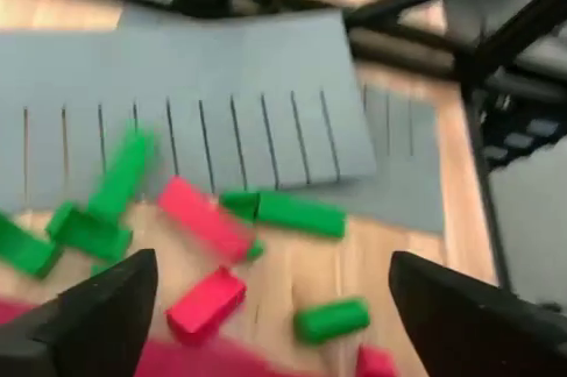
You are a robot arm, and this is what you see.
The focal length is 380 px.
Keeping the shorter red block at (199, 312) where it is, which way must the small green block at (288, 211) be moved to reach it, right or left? left
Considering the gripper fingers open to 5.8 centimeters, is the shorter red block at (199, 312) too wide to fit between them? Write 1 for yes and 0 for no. 0
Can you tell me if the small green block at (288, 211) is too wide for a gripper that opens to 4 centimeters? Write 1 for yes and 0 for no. 0
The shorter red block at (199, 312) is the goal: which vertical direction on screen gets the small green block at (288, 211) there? down
